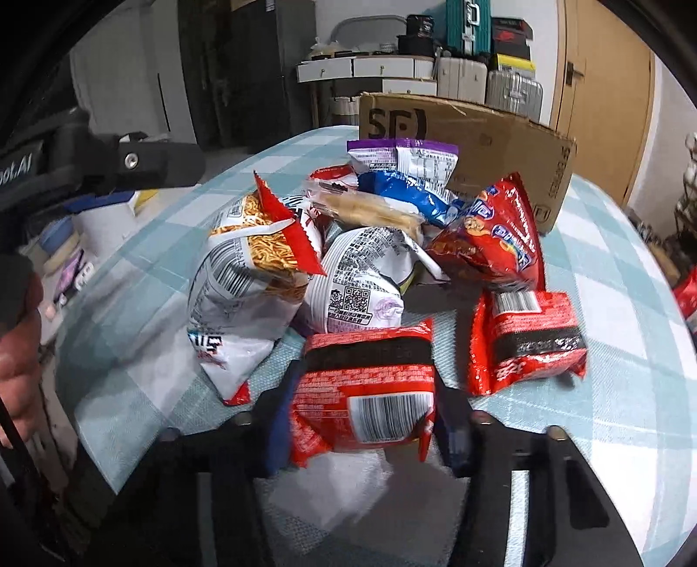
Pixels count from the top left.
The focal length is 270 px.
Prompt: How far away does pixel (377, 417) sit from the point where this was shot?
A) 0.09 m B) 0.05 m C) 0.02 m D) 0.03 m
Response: A

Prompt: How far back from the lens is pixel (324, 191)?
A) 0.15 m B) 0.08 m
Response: A

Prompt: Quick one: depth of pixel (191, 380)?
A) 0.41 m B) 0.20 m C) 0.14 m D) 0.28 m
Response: C

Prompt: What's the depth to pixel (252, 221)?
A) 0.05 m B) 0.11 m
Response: B

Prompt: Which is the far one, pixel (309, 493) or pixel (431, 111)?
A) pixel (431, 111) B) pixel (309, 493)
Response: A

